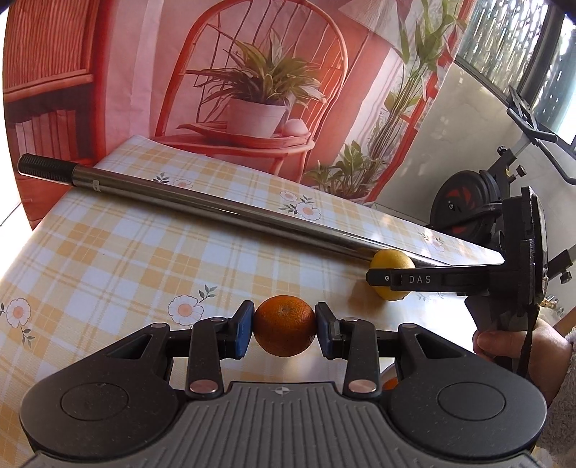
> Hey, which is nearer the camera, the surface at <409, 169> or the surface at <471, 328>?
The surface at <471, 328>.
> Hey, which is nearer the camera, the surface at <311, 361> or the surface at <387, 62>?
The surface at <311, 361>.
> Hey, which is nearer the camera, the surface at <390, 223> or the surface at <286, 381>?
The surface at <286, 381>.
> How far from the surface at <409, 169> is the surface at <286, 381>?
Just about 149.1cm.
